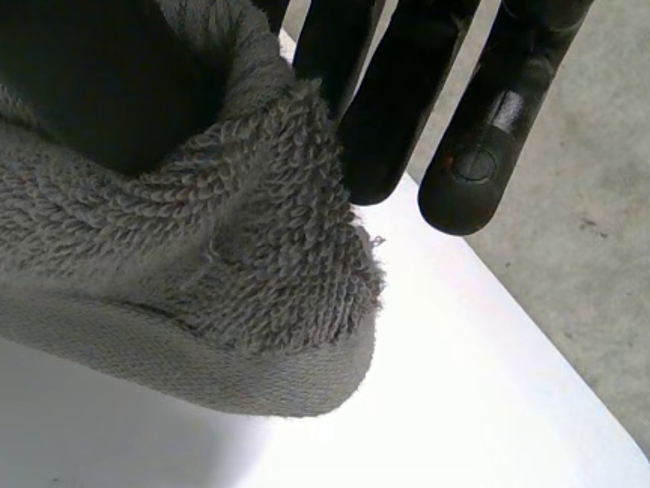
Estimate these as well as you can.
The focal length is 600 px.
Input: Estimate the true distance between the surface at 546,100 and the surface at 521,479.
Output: The 3D distance between the surface at 546,100 and the surface at 521,479 comes to 0.385 metres.
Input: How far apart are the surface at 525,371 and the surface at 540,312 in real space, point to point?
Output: As the crow flies, the surface at 525,371 to the surface at 540,312 is 0.138 metres.
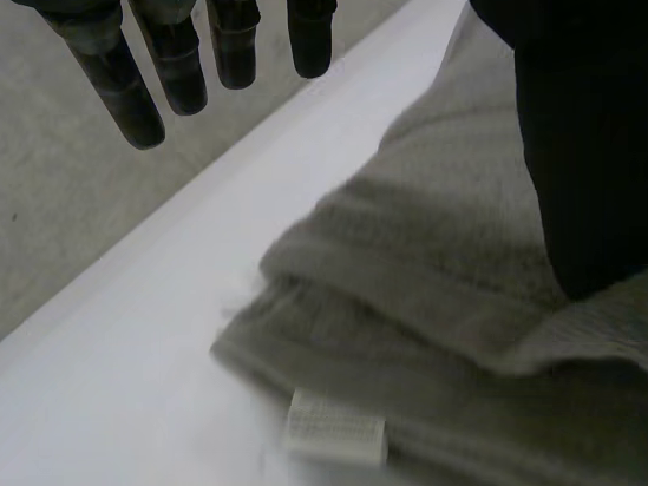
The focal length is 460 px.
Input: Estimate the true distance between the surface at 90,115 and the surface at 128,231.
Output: The 3D distance between the surface at 90,115 and the surface at 128,231 comes to 0.152 metres.
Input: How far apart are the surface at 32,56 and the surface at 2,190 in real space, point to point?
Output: As the crow flies, the surface at 32,56 to the surface at 2,190 is 0.160 metres.
